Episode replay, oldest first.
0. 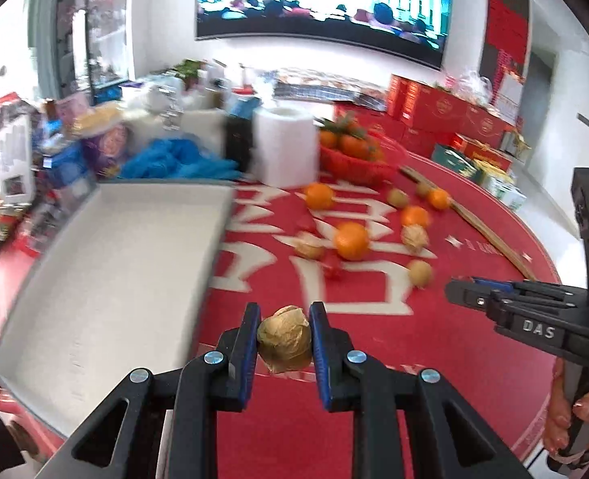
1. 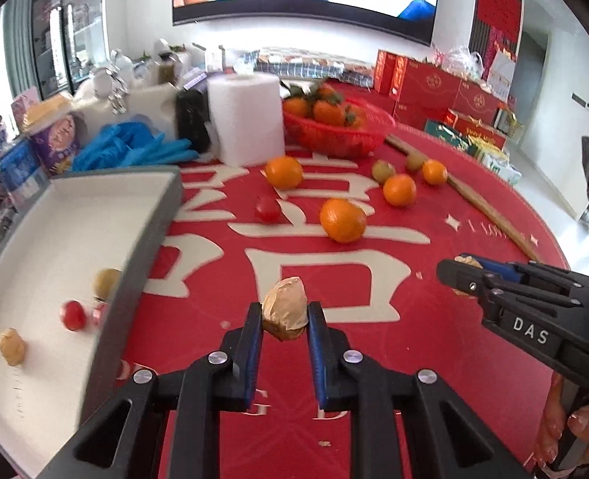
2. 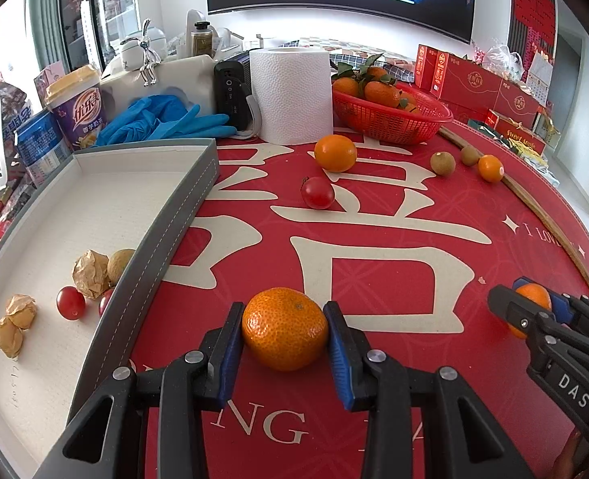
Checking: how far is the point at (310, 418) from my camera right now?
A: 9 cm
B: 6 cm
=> A
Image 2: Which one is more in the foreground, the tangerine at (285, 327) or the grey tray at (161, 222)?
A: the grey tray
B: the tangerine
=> B
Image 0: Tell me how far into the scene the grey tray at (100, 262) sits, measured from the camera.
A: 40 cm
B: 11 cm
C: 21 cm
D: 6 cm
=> C
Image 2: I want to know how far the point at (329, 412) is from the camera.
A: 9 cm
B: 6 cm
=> A
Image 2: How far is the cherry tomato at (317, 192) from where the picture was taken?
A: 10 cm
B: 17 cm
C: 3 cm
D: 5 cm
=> B
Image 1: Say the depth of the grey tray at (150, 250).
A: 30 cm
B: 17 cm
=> B
